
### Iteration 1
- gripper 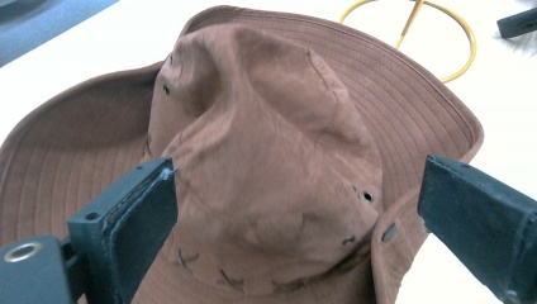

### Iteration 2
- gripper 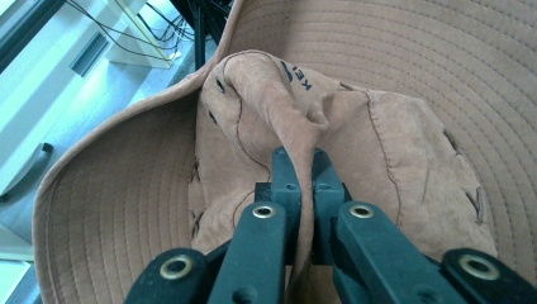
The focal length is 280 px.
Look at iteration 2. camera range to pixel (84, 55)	4.0 feet
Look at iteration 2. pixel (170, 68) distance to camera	5.3 feet
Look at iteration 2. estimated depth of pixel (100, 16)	4.0 feet
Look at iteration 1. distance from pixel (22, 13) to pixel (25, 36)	0.6 feet
